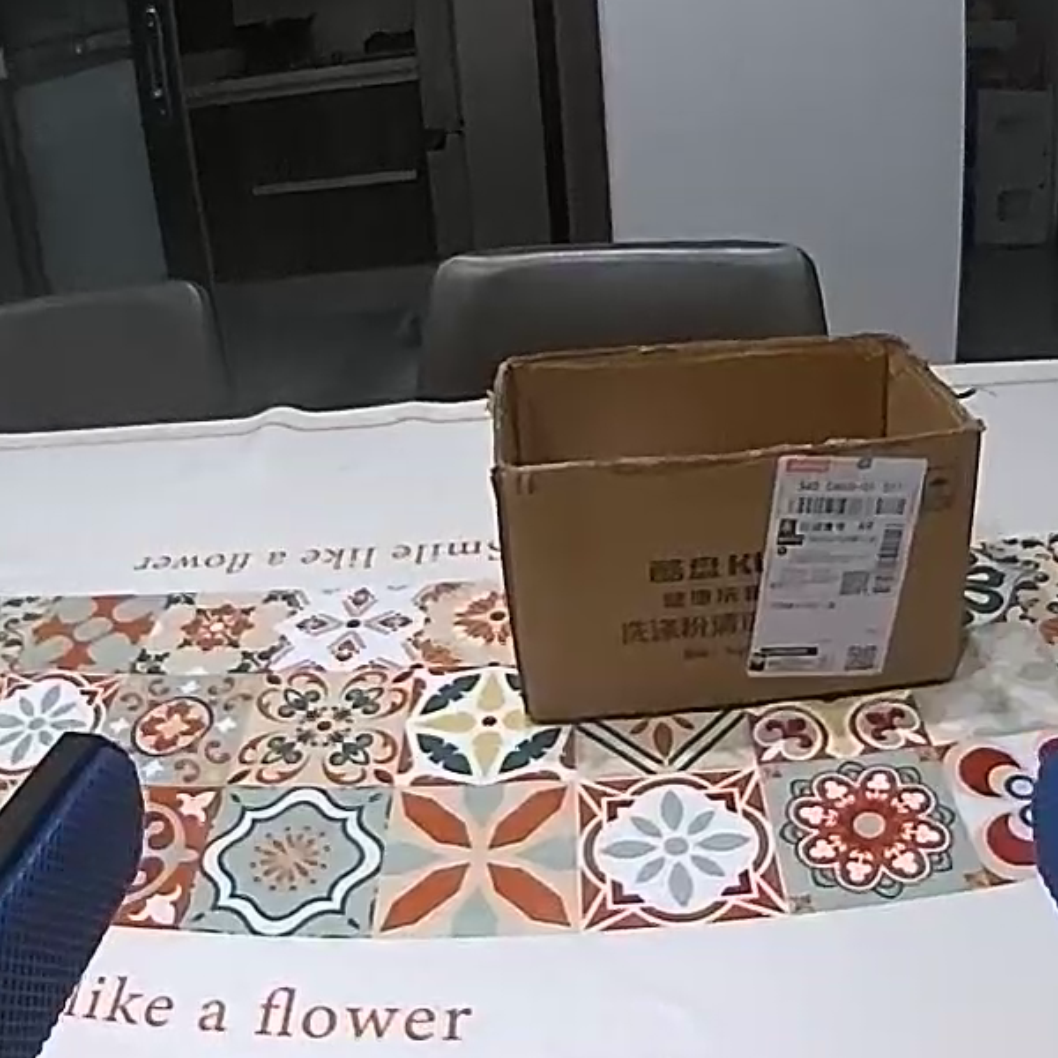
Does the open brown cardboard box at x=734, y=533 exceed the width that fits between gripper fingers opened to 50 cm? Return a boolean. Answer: False
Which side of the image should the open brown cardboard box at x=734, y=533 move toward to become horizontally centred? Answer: Left.
